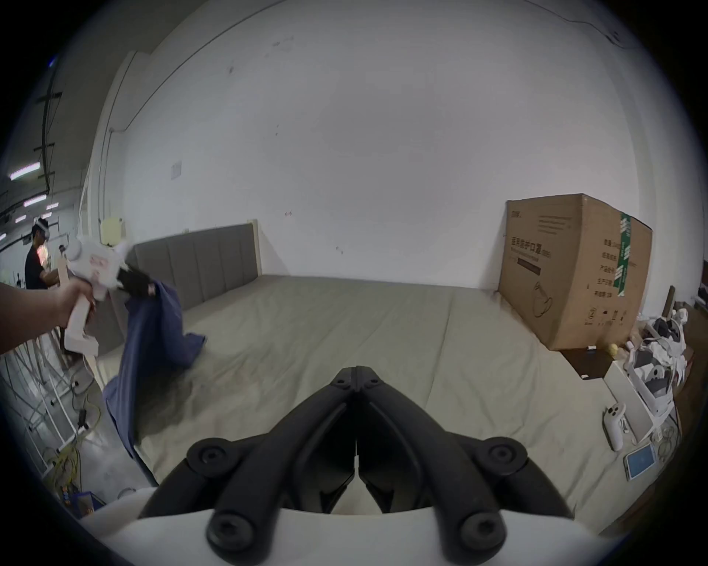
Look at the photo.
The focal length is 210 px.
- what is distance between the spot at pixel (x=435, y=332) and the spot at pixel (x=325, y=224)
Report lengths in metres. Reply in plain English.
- Approximately 0.849 m.
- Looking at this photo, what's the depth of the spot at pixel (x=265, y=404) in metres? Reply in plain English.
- I'd say 0.369 m.
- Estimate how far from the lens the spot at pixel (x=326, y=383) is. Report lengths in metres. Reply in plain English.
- That's 0.435 m.
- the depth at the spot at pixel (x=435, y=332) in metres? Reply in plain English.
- The spot at pixel (x=435, y=332) sits about 0.635 m away.
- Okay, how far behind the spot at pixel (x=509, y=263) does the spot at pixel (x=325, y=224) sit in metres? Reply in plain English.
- About 0.302 m.
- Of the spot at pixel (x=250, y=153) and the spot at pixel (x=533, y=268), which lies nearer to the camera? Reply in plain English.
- The spot at pixel (x=533, y=268), I think.
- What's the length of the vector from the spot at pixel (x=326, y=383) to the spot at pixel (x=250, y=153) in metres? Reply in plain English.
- Roughly 1.460 m in a straight line.
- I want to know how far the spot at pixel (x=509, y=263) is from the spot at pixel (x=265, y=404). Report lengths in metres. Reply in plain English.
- Estimated: 1.153 m.
